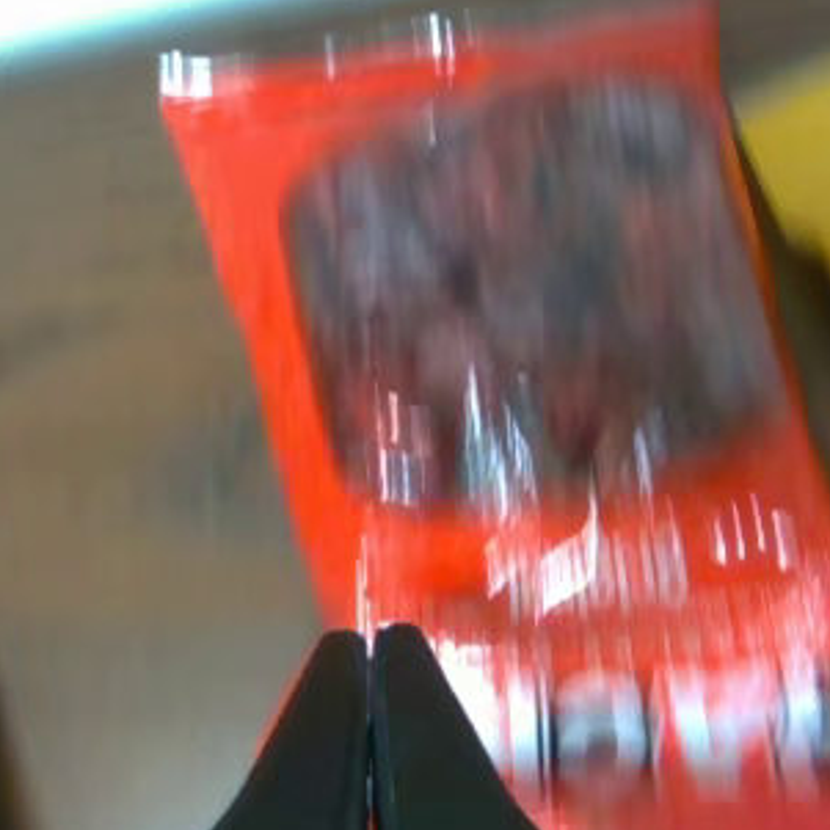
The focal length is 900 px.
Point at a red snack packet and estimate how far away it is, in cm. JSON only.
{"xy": [472, 194], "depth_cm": 16.0}
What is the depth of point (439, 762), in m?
0.06
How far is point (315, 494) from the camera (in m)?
0.15
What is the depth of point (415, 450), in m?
0.15
